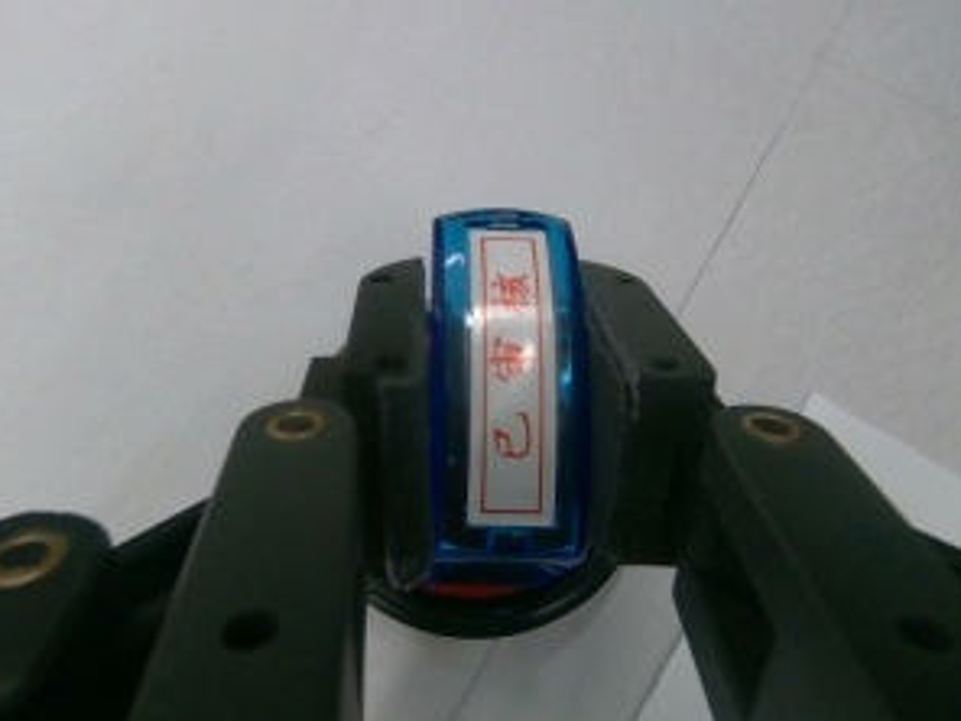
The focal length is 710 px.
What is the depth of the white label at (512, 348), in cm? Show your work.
Physical size ≈ 4.3 cm
Endpoints: (512, 232), (512, 524)
Size in pixels = 524 − 232 = 292 px
Distance from the camera = focal length × physical size ÷ size in pixels = 710 × 4.3 ÷ 292 = 10.5 cm
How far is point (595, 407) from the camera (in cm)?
9.7
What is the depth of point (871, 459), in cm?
15.2
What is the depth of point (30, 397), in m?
0.15
